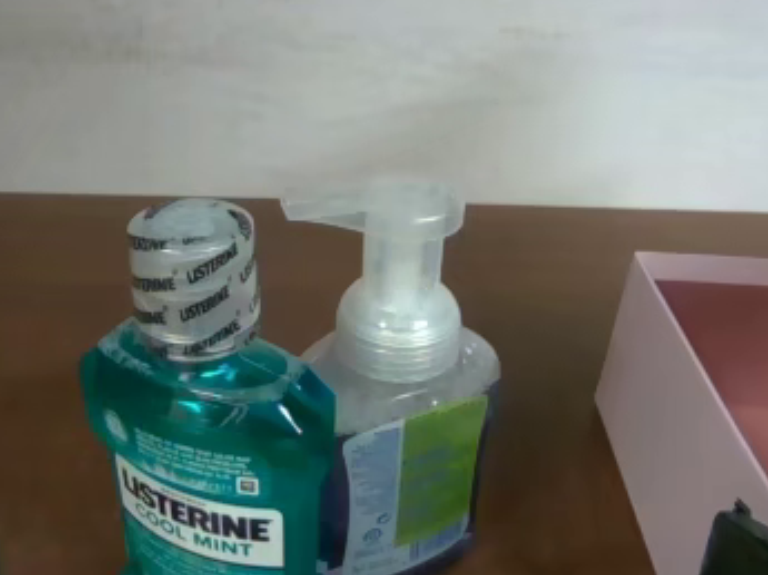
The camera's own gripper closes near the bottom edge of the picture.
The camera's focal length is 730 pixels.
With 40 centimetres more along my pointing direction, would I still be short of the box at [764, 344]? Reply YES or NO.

NO.

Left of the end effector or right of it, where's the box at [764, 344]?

Right.

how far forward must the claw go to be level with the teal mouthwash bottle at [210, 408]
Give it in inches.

3.3 inches.

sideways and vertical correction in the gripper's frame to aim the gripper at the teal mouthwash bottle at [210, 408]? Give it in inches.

Left by 1.5 inches, down by 1.4 inches.

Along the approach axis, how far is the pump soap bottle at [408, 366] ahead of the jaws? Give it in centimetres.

12.7 centimetres.

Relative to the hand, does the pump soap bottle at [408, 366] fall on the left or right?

Right.

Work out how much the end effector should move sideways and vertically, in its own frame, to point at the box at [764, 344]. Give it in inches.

Right by 8.2 inches, down by 4.4 inches.

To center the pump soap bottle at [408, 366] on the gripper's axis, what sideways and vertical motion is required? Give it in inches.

Right by 0.7 inches, down by 1.9 inches.

